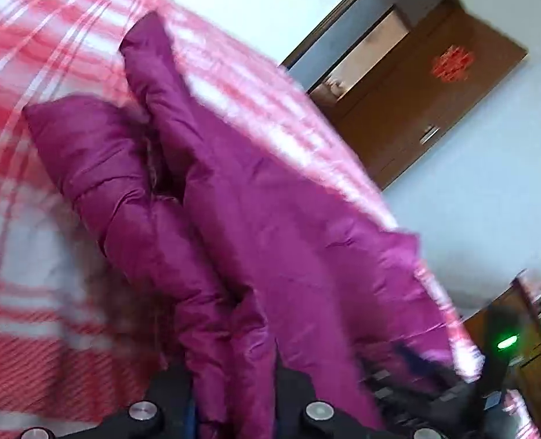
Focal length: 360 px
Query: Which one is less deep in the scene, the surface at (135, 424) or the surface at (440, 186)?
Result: surface at (135, 424)
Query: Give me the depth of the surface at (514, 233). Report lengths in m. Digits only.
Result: 1.80
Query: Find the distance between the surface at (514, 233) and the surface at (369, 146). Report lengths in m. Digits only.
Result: 1.25
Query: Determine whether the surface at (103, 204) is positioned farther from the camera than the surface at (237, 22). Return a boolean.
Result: False
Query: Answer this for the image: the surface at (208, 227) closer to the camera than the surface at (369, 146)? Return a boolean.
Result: True
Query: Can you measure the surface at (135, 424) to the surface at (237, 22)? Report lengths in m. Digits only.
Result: 2.35
